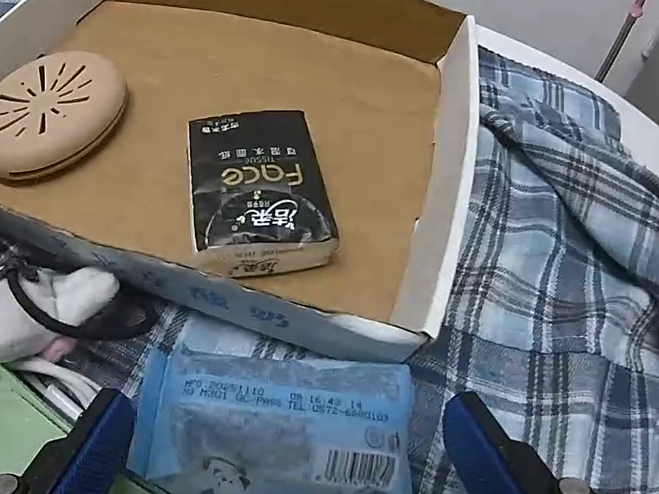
farther from viewpoint the blue tissue packet at pixel [280, 443] vs the black tissue pack at pixel [260, 193]: The black tissue pack.
farther from viewpoint the round beige disc at pixel [48, 120] vs the box at pixel [452, 196]: The round beige disc.
farther from viewpoint the white sock at pixel [3, 321] vs the blue plaid shirt at pixel [611, 298]: The blue plaid shirt.
the black tissue pack at pixel [260, 193] physical width: 4.7 cm.
